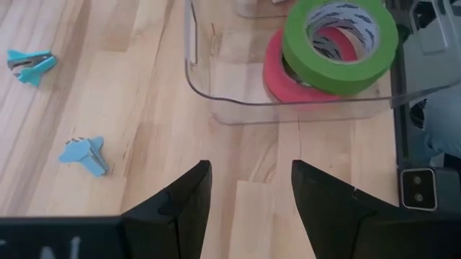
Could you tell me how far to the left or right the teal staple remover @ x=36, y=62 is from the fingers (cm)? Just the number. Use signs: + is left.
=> +29.0
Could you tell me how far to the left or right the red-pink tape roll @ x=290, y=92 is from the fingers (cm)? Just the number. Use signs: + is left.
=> -6.4
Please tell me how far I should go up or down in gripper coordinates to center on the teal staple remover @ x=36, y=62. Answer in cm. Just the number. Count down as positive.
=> -3.7
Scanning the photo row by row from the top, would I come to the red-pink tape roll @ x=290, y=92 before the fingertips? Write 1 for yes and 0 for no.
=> 1
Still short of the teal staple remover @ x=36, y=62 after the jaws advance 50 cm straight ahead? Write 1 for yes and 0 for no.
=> 0
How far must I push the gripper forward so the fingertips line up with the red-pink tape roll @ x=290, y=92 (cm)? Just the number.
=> 20.4
